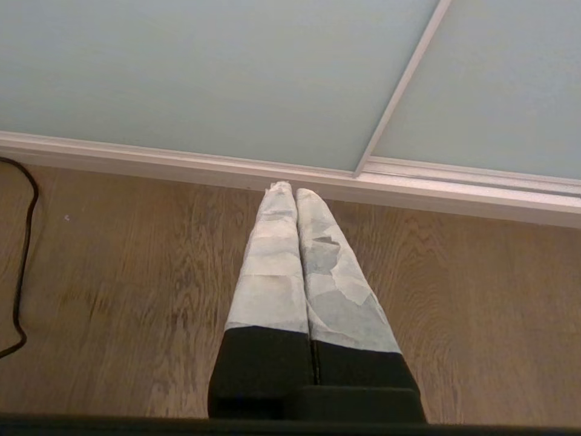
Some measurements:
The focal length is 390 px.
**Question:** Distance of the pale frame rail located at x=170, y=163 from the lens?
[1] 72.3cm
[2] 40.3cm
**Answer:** [1] 72.3cm

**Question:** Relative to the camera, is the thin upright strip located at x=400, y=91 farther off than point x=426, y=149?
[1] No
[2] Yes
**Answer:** [1] No

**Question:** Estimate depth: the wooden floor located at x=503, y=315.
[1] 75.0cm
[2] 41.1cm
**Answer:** [1] 75.0cm

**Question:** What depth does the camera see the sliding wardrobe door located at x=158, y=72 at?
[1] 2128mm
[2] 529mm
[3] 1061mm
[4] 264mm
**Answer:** [2] 529mm

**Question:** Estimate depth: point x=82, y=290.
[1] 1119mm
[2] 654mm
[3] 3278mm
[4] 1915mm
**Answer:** [2] 654mm

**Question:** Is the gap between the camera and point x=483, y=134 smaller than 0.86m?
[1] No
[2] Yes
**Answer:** [2] Yes

